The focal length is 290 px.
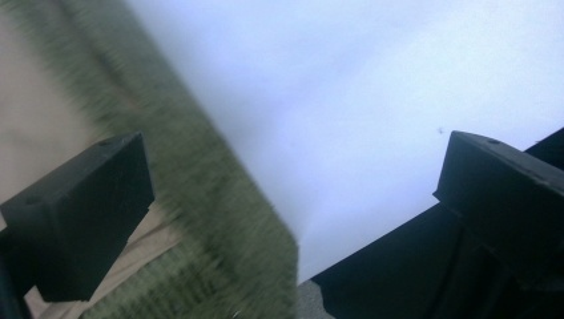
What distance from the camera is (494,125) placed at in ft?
0.773

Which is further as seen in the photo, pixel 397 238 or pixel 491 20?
pixel 397 238

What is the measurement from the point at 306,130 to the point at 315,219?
8.1cm

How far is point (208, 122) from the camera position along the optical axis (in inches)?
9.34

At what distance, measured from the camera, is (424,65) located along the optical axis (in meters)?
0.226

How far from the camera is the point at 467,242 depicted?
0.300 m

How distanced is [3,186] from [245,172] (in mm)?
201

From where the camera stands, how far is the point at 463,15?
8.51 inches

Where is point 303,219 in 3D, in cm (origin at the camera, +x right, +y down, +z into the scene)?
(2.0, 5.4, 26.1)

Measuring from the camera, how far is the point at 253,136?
0.244 m

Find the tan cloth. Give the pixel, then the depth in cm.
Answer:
(39, 120), 23.2 cm

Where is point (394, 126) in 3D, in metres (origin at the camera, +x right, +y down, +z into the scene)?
(0.093, -0.027, 0.239)

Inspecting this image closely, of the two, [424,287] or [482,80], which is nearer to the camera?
[482,80]

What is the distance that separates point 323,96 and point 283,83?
34mm

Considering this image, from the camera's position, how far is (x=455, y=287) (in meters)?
0.309

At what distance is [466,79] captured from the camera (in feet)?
0.746

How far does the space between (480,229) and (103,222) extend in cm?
9.2

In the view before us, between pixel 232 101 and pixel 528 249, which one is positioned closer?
pixel 528 249
